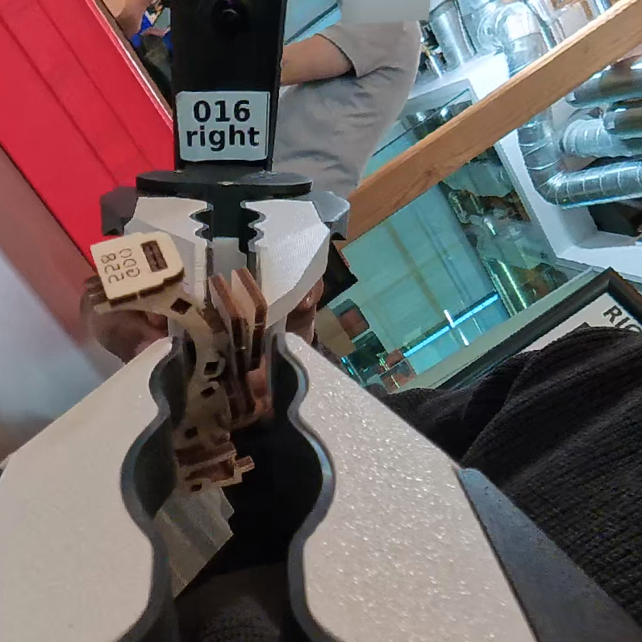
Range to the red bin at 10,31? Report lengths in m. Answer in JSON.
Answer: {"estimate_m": 0.416}
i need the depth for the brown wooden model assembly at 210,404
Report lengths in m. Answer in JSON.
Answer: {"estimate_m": 0.147}
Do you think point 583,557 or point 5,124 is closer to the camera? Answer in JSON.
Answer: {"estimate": "point 583,557"}
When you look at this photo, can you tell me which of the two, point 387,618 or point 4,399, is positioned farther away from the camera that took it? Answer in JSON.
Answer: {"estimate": "point 4,399"}
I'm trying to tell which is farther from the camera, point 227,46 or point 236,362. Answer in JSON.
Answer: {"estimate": "point 227,46"}
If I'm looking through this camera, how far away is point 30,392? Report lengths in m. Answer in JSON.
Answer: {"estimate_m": 0.254}
